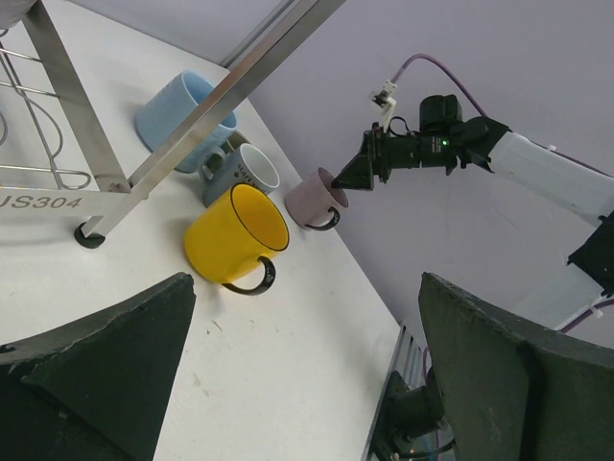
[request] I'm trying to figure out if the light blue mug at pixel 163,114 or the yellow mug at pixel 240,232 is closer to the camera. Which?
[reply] the yellow mug
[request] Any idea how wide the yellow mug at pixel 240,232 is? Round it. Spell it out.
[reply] eleven centimetres
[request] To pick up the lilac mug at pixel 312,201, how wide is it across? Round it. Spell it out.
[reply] ten centimetres
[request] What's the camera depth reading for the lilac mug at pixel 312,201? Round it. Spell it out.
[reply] sixty-five centimetres
